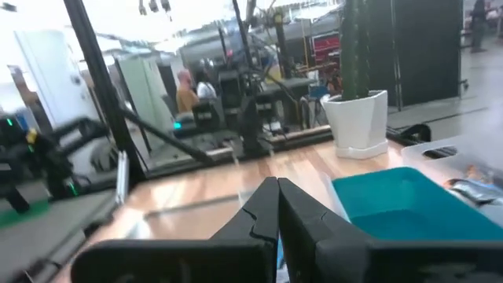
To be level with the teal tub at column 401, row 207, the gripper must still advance 23.4 cm.
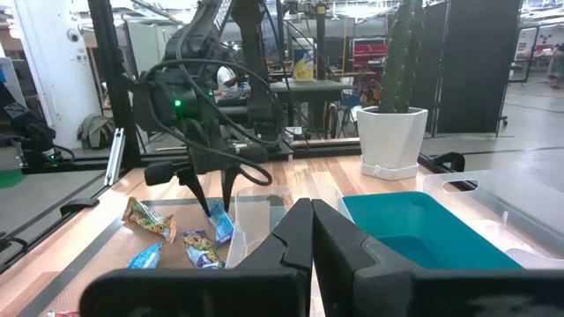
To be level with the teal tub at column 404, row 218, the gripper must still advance 25.6 cm.
